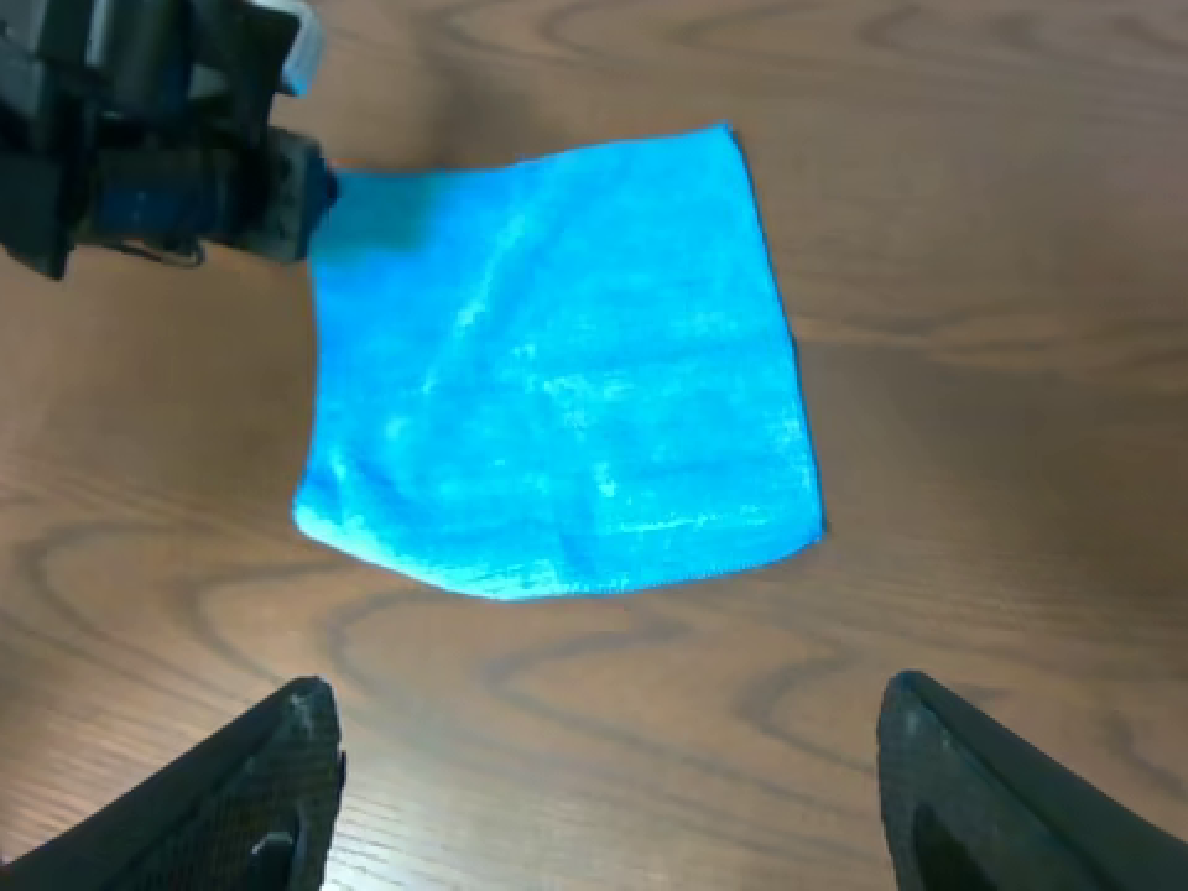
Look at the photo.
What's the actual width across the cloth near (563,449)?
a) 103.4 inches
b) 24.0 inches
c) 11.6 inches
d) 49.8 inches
c
